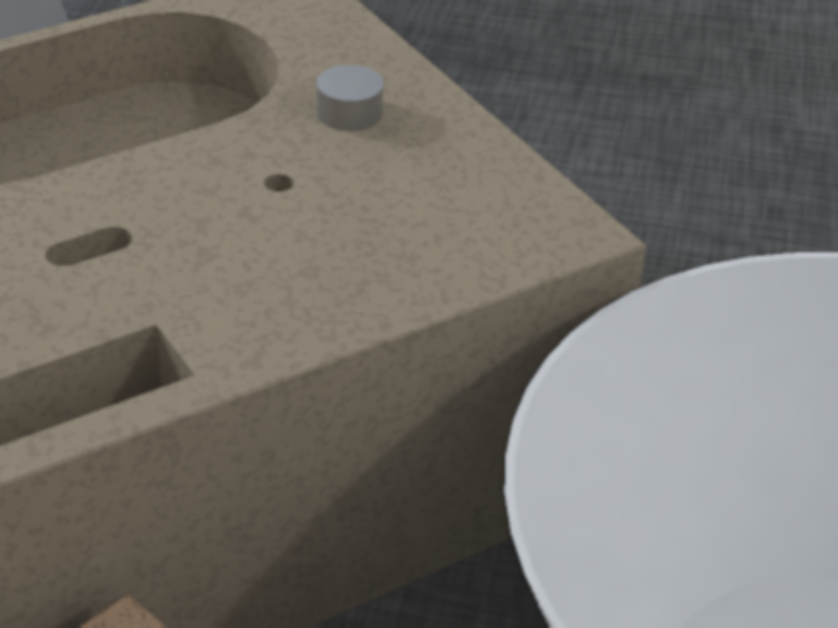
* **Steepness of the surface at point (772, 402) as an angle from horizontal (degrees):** 61
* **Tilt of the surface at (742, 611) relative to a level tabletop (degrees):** 0
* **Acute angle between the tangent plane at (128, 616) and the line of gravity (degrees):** 90
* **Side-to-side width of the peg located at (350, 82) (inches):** 0.6
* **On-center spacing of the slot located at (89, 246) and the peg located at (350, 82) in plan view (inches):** 3.0
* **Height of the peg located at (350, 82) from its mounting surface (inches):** 0.3
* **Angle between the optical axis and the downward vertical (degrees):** 50
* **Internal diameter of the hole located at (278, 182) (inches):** 0.3
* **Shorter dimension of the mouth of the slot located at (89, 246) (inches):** 0.3
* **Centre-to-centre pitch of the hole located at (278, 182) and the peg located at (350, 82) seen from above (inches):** 1.3
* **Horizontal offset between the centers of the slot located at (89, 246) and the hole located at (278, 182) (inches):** 1.8
